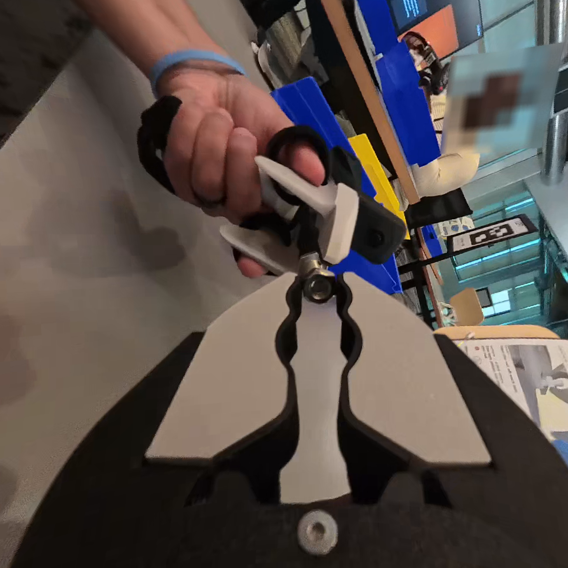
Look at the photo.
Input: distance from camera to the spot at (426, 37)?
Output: approx. 336.1 centimetres
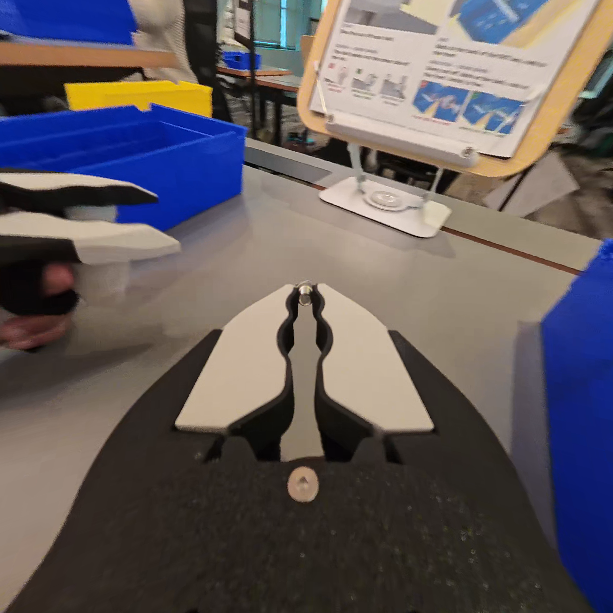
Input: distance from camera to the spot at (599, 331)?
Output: approx. 20.2 centimetres
